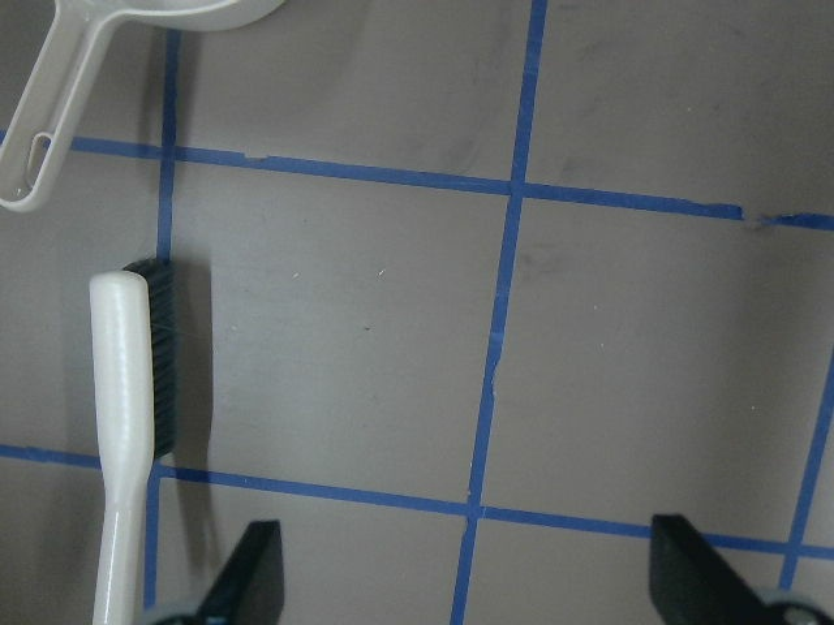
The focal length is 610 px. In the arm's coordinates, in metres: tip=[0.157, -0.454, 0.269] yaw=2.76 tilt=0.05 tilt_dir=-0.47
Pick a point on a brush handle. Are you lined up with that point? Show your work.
Brush handle: at (123, 361)
Spot straight below the gripper: (457, 355)
Gap right in the image ≈ -0.217 m
Gap up in the image ≈ 0.008 m
Image right, in the arm's axes = (cos(yaw), sin(yaw)) = (cos(2.76), sin(2.76)) = (-0.928, 0.372)
Image up, in the arm's axes = (-sin(yaw), cos(yaw)) = (-0.372, -0.928)
Move = gap right × image right + gap up × image up = -0.217 × (-0.928, 0.372) + 0.008 × (-0.372, -0.928) = (0.198, -0.088) m
Goal = tip + move = (0.157, -0.454) + (0.198, -0.088) = (0.355, -0.542) m
Distance to move = √(0.198² + (-0.088)²) = 0.217 m
Lined up (within 0.02 m)? 0.217 ≥ 0.02, so no
